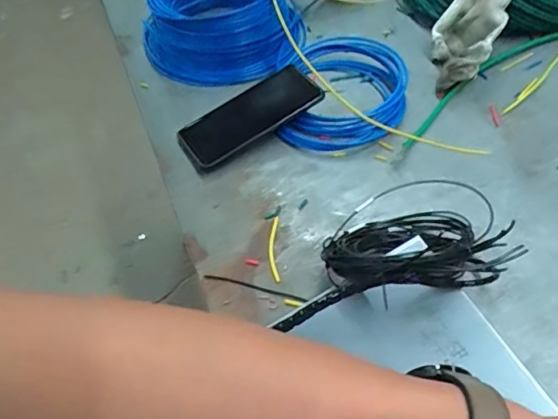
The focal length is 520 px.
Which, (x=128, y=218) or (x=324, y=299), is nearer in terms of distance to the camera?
(x=324, y=299)

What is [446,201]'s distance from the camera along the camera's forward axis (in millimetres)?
533

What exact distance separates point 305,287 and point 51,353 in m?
0.302

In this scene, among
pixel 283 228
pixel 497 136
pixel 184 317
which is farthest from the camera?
pixel 497 136

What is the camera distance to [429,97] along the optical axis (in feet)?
2.182

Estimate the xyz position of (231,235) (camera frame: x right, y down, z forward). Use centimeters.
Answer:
(-4.7, 2.7, 52.1)

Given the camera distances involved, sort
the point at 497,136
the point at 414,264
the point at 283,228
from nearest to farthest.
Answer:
the point at 414,264 → the point at 283,228 → the point at 497,136

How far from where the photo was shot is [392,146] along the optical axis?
58.7 centimetres

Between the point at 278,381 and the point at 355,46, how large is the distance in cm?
54.9

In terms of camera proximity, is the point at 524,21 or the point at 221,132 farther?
the point at 524,21

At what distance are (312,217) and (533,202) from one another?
0.747 feet

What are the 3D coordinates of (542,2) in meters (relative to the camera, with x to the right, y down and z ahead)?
(0.391, -0.307, 0.775)

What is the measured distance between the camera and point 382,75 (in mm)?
671

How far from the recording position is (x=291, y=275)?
488mm

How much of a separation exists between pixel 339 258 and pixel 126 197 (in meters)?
1.079

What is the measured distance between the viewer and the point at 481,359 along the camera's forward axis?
381 mm

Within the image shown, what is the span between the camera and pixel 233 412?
8.48 inches

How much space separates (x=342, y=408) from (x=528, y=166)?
0.434m

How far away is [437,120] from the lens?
2.006 ft

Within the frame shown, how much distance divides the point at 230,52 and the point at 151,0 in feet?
0.418

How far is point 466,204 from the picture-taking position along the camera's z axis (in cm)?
53.1

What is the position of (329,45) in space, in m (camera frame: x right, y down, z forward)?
(0.066, -0.209, 0.680)

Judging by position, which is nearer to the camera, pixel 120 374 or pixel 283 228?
pixel 120 374
